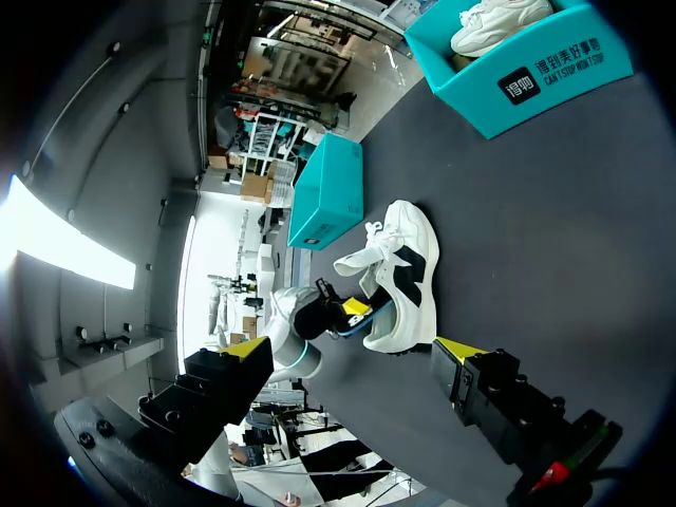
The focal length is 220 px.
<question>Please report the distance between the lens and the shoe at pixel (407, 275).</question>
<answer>Around 14.1 in.</answer>
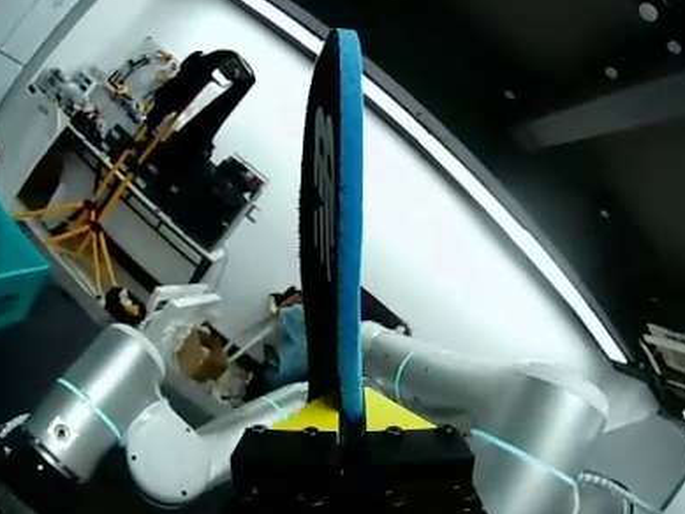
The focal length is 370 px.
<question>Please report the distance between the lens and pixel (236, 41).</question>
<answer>Around 112.7 in.</answer>
